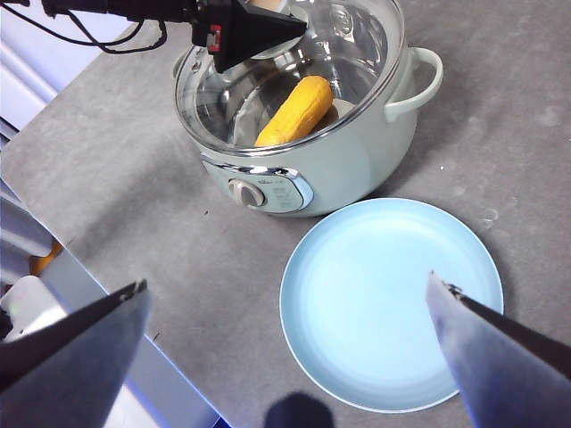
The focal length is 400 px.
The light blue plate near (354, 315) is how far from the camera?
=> 0.387 m
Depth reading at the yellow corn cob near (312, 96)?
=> 0.436 m
